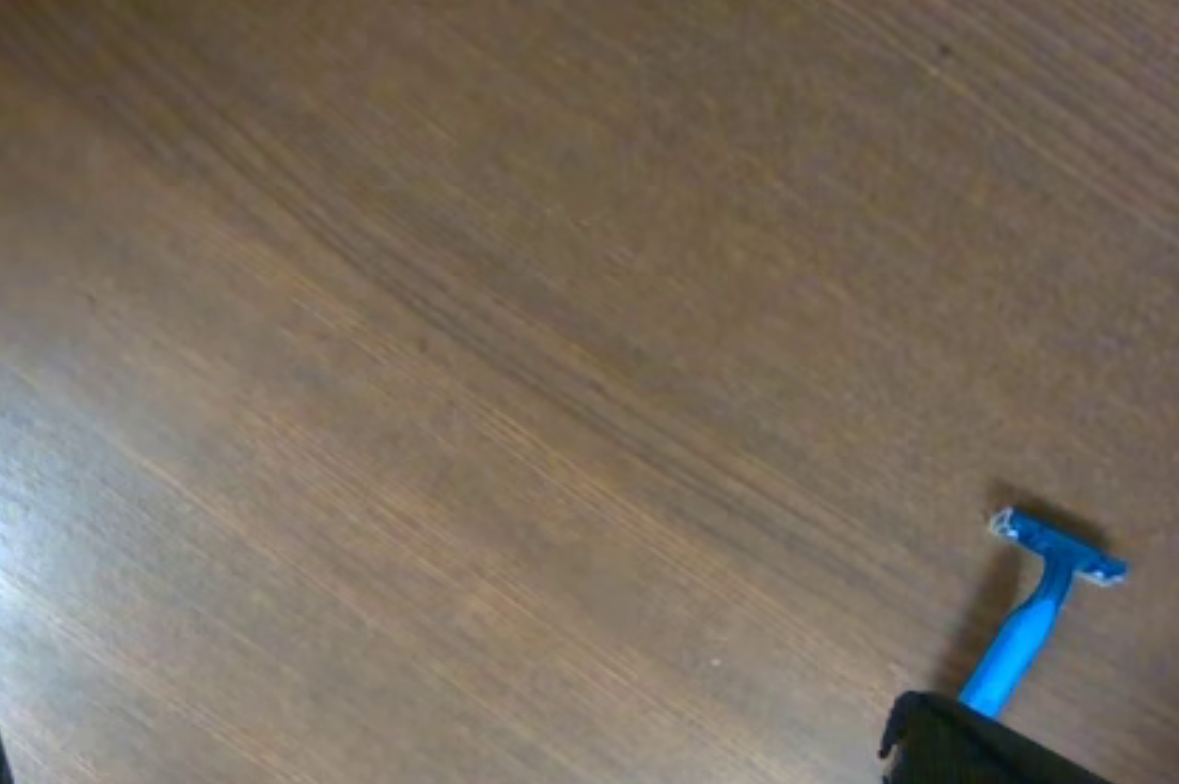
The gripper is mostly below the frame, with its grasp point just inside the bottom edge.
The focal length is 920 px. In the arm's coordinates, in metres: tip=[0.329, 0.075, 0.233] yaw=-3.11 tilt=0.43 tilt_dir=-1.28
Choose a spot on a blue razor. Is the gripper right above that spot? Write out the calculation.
Blue razor: pixel (1073, 559)
Where the gripper would land: (535, 491)
Offset right in the image ≈ 0.182 m
Offset up in the image ≈ -0.019 m
Image right, in the arm's axes = (cos(yaw), sin(yaw)) = (cos(-3.11), sin(-3.11)) = (-1.000, -0.032)
Image up, in the arm's axes = (-sin(yaw), cos(yaw)) = (0.032, -1.000)
Move = offset right · image right + offset up · image up = 0.182 · (-1.000, -0.032) + (-0.019) · (0.032, -1.000) = (-0.183, 0.013) m
New position = tip + move = (0.329, 0.075) + (-0.183, 0.013) = (0.146, 0.088) m
Distance to move = √((-0.183)² + 0.013²) = 0.183 m
Lined up (within 0.02 m)? 0.183 ≥ 0.02, so no
